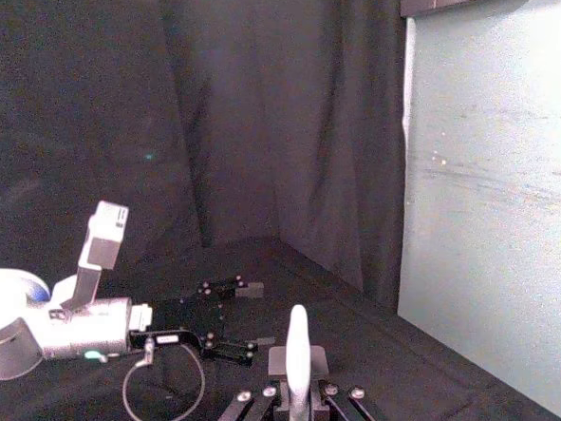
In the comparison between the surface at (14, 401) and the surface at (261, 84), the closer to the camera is the surface at (14, 401).
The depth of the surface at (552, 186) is 64 cm.
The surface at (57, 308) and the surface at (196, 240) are 54 cm apart.
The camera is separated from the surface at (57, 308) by 34 cm.
